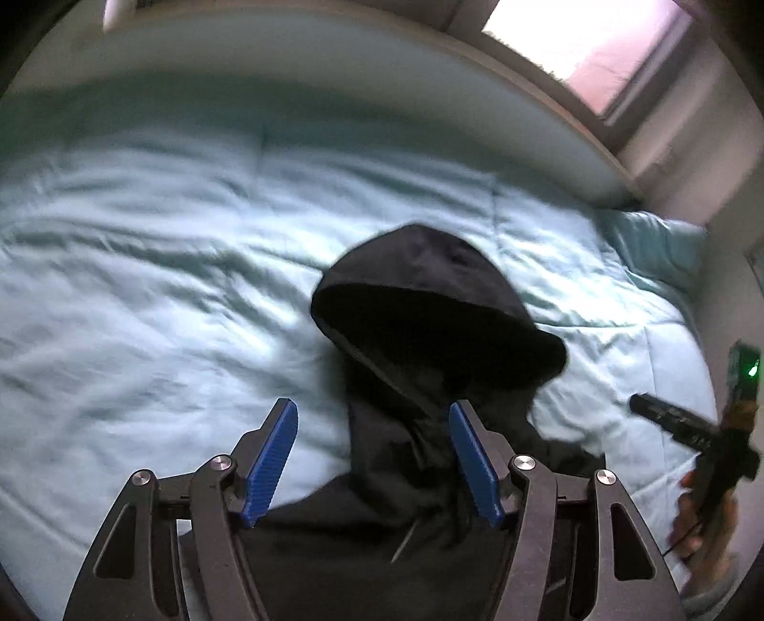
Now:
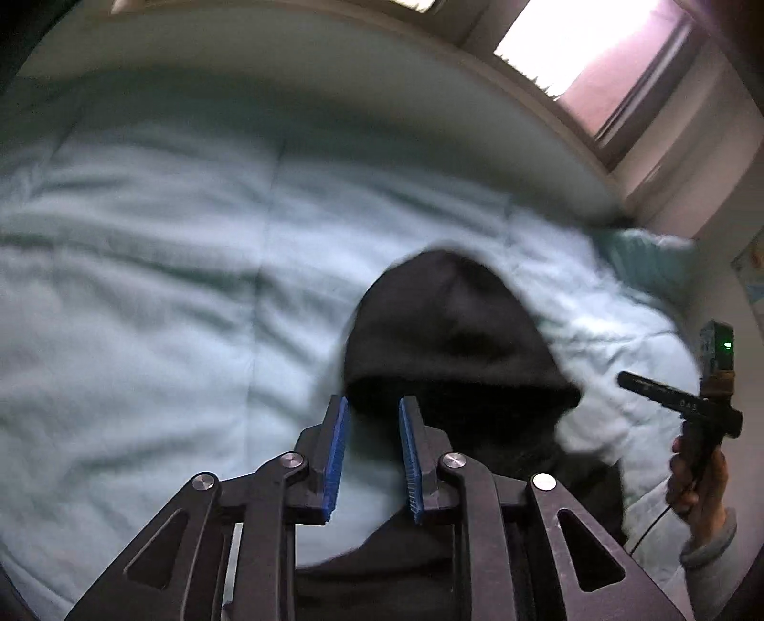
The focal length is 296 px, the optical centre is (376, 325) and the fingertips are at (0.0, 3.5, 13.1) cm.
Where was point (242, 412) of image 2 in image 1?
[213, 374]
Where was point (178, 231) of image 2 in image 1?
[168, 224]
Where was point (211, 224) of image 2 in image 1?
[196, 216]
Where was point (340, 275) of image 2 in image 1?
[312, 253]
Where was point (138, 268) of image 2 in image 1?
[132, 258]
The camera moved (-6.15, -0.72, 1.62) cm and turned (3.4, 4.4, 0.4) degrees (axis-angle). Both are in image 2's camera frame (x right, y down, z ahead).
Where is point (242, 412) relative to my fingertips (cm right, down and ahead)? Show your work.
In image 1: (213, 374)
Lens distortion: too large to triangulate
Estimated depth ≈ 20.0 cm
Right of the camera ≈ -10.1 cm
Down from the camera ≈ 6.6 cm
From the fingertips = (right, down, depth) - fingertips = (-10.1, 6.6, 20.0) - (0.0, 3.5, 13.1) = (-10.1, 3.1, 6.9) cm
Between the fingers? no
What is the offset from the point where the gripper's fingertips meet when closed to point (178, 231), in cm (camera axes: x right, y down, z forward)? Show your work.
In image 1: (168, 224)
Lens distortion: too large to triangulate
Estimated depth ≈ 23.0 cm
Right of the camera ≈ -19.2 cm
Down from the camera ≈ -9.1 cm
From the fingertips = (right, down, depth) - fingertips = (-19.2, -9.1, 23.0) - (0.0, 3.5, 13.1) = (-19.2, -12.6, 9.9) cm
Between the fingers? no
